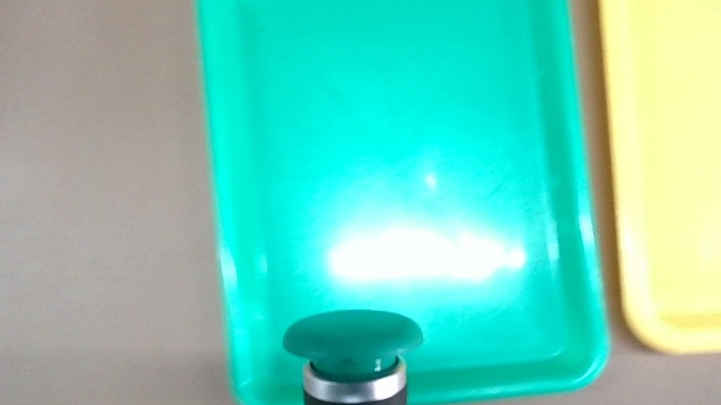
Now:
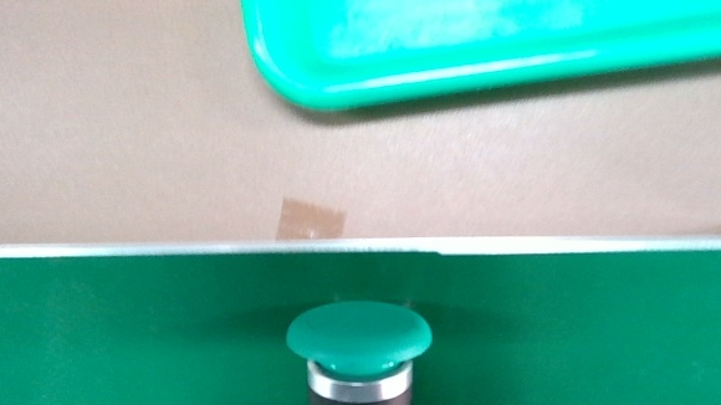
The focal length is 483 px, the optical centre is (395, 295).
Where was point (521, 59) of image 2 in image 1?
hidden
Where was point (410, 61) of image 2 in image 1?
hidden
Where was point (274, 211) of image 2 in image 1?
out of view
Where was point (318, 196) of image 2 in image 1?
out of view
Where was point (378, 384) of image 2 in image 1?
moved
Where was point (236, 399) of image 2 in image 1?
out of view
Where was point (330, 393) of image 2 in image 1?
moved
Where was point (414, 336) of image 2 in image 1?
moved
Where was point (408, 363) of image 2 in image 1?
moved
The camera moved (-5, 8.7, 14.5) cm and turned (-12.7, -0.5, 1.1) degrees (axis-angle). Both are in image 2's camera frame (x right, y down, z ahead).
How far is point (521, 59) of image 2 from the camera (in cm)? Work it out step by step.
Match in image 1: hidden, so can't triangulate
Depth by eye: about 18.3 cm
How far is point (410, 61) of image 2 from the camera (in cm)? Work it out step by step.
Match in image 1: hidden, so can't triangulate
Depth by eye: about 19.5 cm
